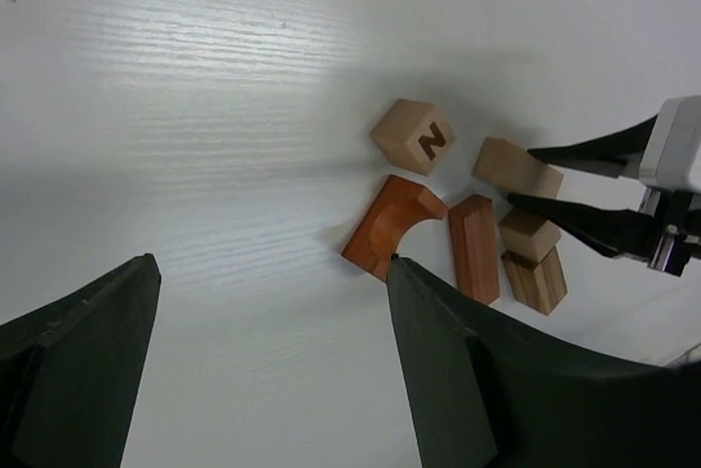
<question>If arms enter from the left and right edges of the photo and the nearer arm always does the grasp, should the right arm take the tan block at pixel (504, 166)?</question>
<answer>yes</answer>
<question>Were the tan block at pixel (504, 166) exchanged with an item placed at the very middle of the picture, in which direction, right or left, would the tan block at pixel (504, 166) be carried?</question>
<answer>left</answer>
